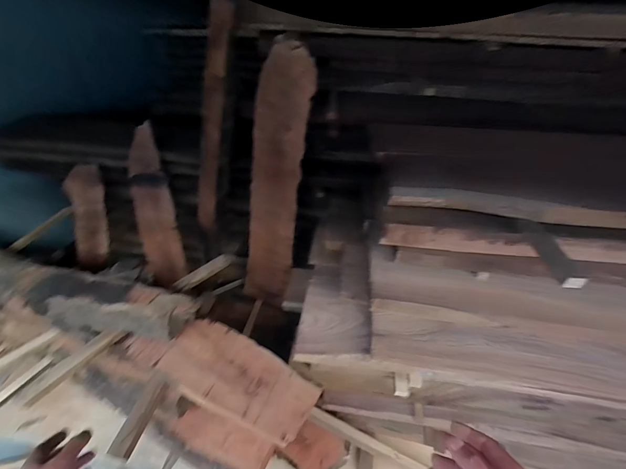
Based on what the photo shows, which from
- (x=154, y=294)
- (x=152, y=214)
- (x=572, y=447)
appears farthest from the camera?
(x=152, y=214)

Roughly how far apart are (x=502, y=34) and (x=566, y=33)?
0.628 feet

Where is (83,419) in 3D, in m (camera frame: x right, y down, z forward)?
(-0.842, 0.680, 1.147)

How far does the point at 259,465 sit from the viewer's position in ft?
2.800

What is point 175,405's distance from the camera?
89.7 centimetres

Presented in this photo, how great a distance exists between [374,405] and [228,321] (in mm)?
789

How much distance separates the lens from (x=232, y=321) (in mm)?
1540

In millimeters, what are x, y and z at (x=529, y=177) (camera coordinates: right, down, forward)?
(597, -159, 861)

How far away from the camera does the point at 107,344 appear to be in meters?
0.879

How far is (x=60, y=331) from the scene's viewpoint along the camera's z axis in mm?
971

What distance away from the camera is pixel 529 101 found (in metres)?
1.059

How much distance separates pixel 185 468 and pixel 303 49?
1.577 metres

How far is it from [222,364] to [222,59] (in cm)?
96.0

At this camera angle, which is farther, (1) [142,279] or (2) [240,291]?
(2) [240,291]

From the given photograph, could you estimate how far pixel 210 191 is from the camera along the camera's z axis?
1.262 metres

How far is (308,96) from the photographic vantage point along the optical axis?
1.035 metres

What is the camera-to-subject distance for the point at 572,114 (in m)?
1.032

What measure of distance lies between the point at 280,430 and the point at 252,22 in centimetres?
121.0

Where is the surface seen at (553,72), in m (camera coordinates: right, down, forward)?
(0.773, -0.521, 1.005)

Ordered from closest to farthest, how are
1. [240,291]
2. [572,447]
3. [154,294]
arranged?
[154,294], [572,447], [240,291]

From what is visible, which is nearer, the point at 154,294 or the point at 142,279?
the point at 154,294

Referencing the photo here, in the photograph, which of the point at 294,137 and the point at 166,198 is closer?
the point at 294,137

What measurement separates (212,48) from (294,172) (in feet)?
1.622
